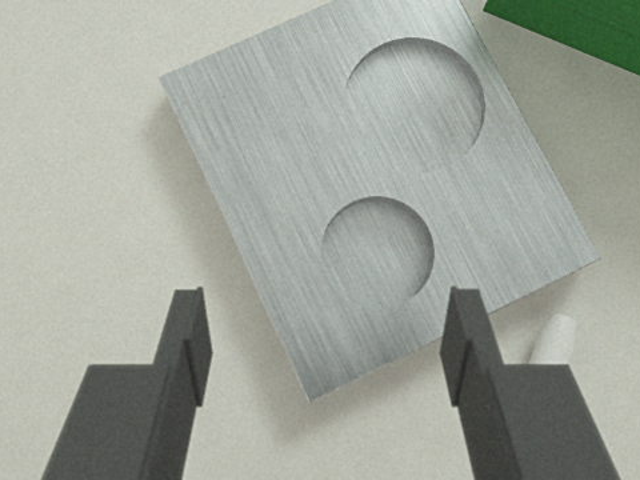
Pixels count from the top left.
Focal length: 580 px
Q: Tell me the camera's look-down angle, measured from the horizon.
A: ~82°.
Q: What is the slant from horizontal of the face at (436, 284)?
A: ~1°.
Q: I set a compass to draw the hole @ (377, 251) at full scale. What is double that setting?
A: ~3 centimetres.
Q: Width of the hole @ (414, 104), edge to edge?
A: ~4 centimetres.
